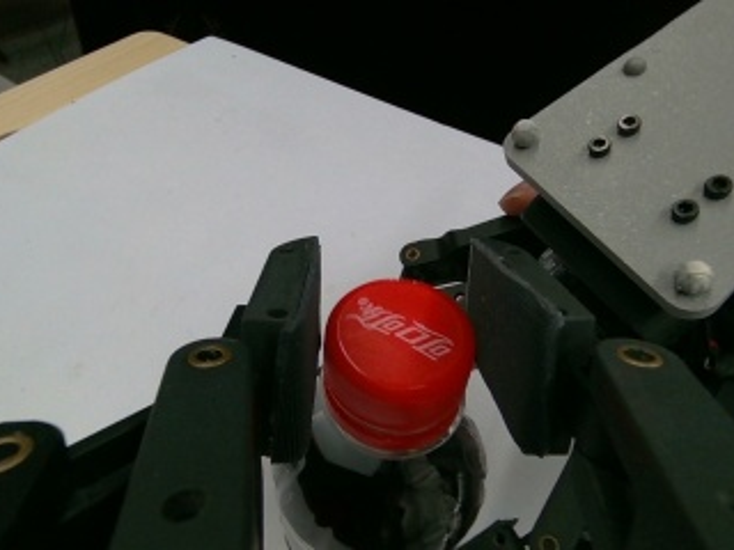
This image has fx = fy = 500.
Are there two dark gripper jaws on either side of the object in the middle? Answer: Yes, one on each side.
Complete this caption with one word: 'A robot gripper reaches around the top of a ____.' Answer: Bottle
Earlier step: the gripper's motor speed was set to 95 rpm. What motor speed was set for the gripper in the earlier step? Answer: 95 rpm
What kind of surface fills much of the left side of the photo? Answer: It is a plain, flat white surface, like a tabletop.
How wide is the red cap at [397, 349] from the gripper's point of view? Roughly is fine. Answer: 29 mm
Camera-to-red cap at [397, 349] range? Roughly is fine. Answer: 96 mm
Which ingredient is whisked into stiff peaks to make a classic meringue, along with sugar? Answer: Egg whites
